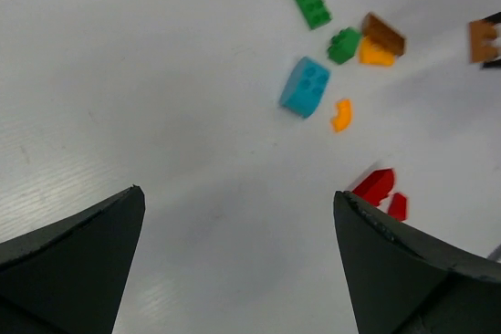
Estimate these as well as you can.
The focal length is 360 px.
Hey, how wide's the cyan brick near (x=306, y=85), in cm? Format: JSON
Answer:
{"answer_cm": 4.4}
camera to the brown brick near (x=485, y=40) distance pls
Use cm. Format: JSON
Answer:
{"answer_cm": 28.0}
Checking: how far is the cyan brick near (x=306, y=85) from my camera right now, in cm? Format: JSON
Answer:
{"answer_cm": 37.3}
